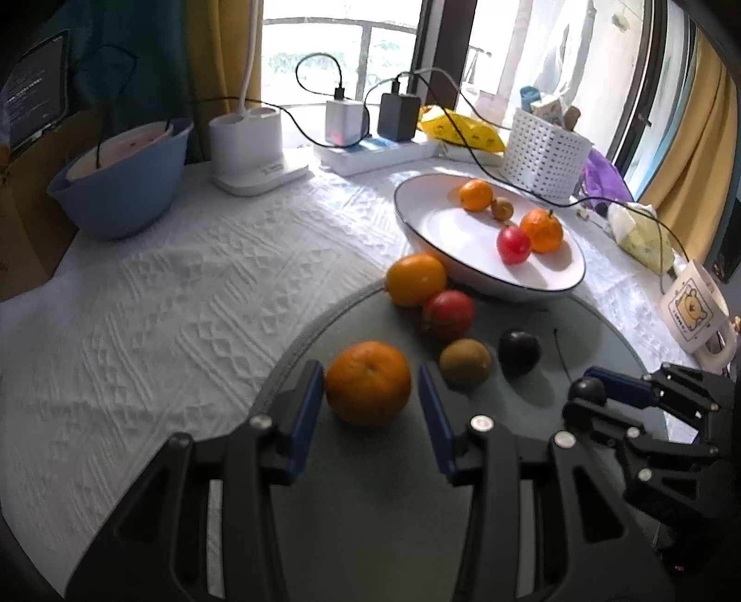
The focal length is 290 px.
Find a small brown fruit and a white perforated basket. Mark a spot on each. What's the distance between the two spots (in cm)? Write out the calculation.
Small brown fruit: pixel (467, 362), depth ≈ 13.1 cm
White perforated basket: pixel (544, 157), depth ≈ 27.9 cm
Offset across the image ≈ 27.7 cm
Depth offset = 27.9 - 13.1 = 14.8 cm
Distance = √(offset across the image² + depth offset²) = √(27.7² + 14.8²) = 31.4 cm
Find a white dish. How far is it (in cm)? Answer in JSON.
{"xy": [459, 237], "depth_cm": 22.9}
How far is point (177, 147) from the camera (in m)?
0.179
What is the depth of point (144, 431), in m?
0.102
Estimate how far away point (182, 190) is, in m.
0.254
